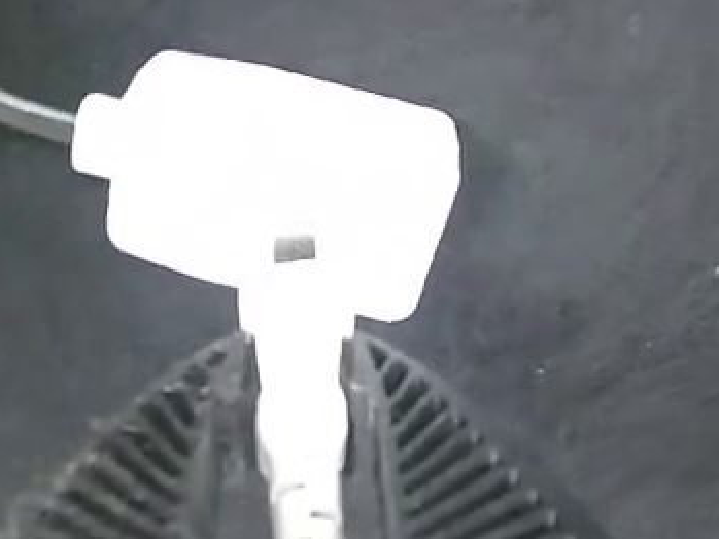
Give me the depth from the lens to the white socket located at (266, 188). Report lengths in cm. 13.1 cm.
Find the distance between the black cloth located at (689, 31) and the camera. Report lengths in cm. 14.2 cm.
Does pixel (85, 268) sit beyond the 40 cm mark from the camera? No.
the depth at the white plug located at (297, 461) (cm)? 11.6 cm.
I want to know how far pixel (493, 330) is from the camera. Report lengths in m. 0.168 m.
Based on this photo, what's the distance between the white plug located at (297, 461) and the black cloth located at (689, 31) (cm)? 8.7 cm.
